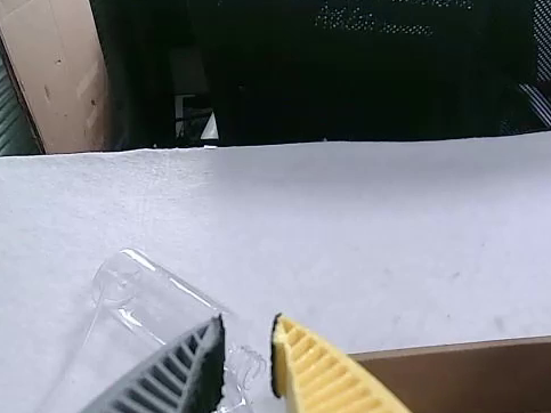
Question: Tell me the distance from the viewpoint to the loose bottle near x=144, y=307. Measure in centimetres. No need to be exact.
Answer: 31 cm.

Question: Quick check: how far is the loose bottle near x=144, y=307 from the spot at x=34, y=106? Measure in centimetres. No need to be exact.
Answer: 69 cm.

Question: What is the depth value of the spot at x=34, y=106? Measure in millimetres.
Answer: 871 mm.

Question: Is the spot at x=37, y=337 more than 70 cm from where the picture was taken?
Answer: No.

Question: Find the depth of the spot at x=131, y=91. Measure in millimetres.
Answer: 1344 mm.

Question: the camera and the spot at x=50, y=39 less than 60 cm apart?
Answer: No.

